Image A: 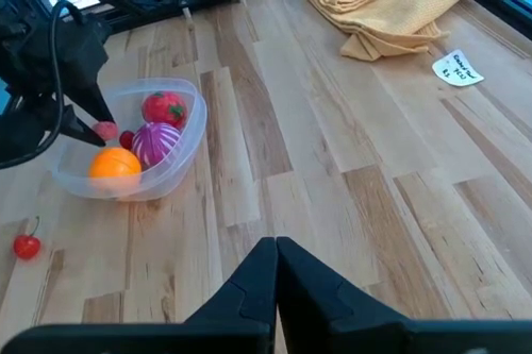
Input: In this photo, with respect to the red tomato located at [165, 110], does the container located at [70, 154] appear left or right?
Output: left
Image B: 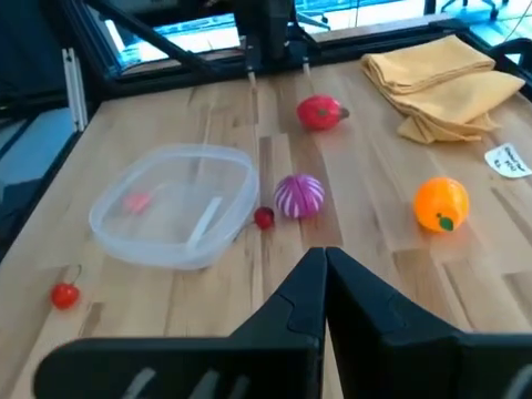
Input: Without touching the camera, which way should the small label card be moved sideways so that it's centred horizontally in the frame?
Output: left
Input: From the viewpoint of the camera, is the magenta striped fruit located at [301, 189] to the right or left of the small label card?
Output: left
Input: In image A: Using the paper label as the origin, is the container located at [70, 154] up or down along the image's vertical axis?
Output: down
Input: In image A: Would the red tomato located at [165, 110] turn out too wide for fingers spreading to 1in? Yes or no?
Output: yes
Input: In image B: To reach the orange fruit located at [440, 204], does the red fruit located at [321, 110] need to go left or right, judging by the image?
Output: right
